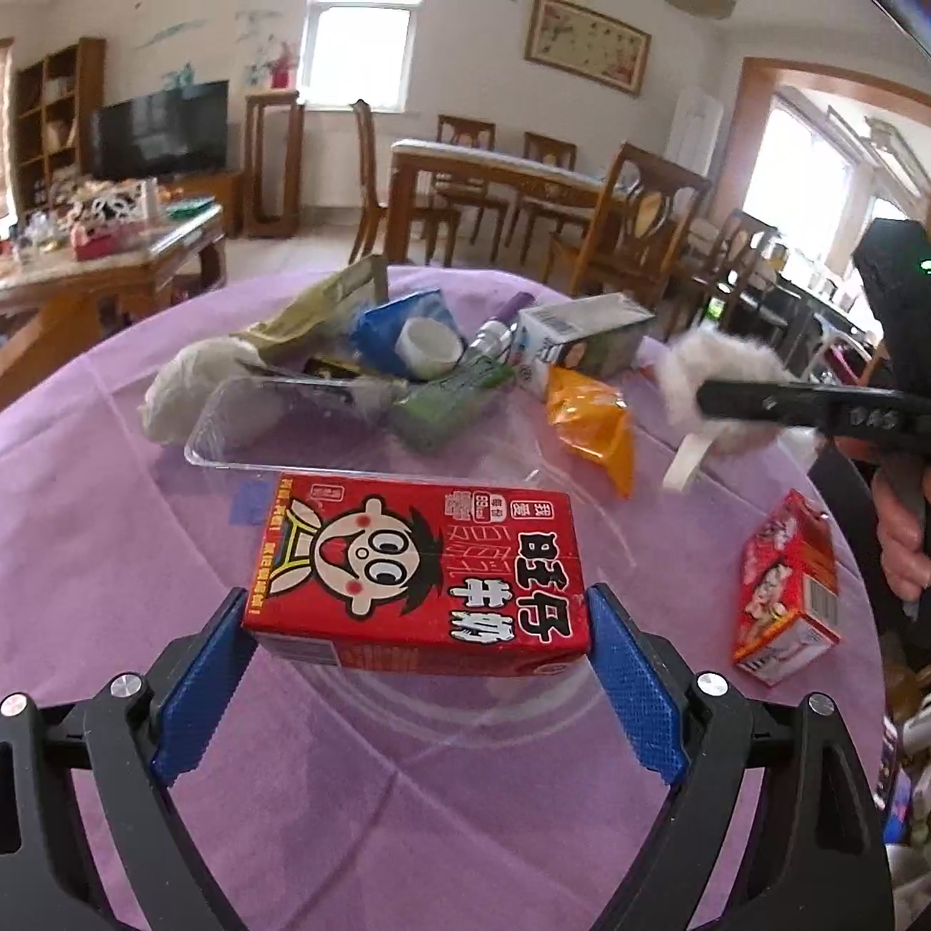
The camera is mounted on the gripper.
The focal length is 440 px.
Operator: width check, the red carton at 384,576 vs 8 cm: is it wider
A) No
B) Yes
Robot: A
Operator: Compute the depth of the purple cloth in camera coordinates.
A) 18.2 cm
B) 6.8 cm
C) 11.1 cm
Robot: C
